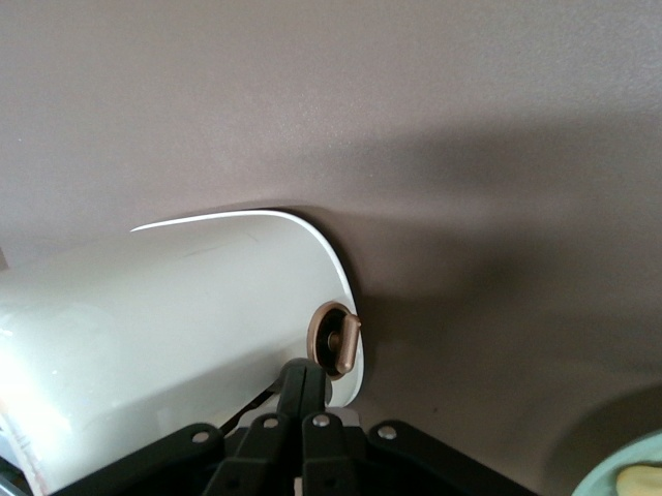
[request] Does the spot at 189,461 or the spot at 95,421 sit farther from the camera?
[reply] spot at 95,421
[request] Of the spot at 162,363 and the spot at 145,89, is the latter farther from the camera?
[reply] Yep.
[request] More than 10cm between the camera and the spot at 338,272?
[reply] Yep.
